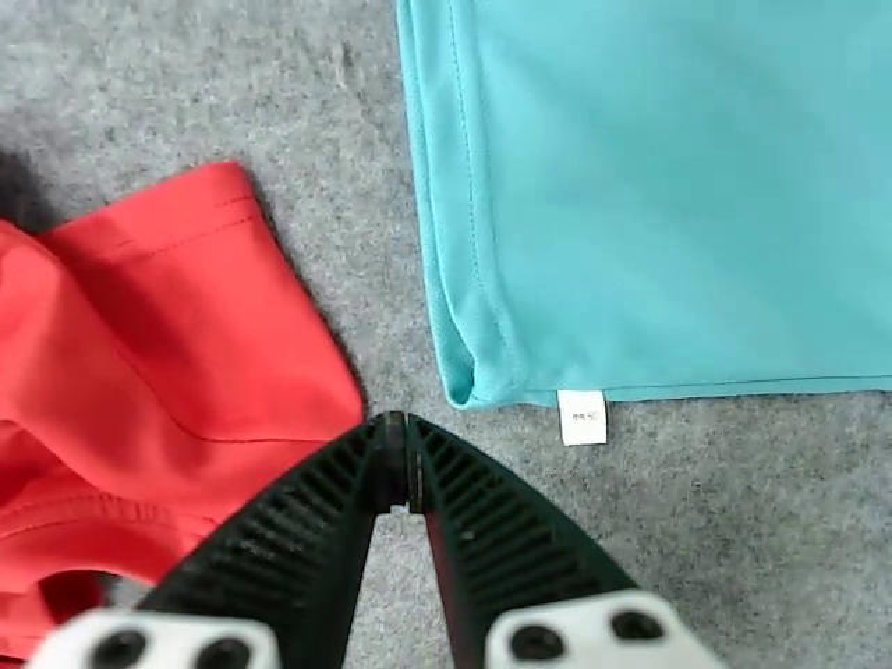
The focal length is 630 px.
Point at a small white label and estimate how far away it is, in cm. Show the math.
Location: (580, 418)
Endpoints: (582, 392), (582, 443)
Apparent size = 443 - 392 = 51 px
Physical size ≈ 1.8 cm
Depth = focal length · physical size / apparent size = 630 · 1.8 / 51 = 22.2 cm
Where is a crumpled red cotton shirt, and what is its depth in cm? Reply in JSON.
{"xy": [152, 363], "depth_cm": 20.3}
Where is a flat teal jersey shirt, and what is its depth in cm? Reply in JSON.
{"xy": [669, 194], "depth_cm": 20.0}
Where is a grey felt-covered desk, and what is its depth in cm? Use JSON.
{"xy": [167, 84], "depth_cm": 19.6}
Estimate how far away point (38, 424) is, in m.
0.154
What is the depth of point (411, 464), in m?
0.116
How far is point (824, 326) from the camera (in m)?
0.208
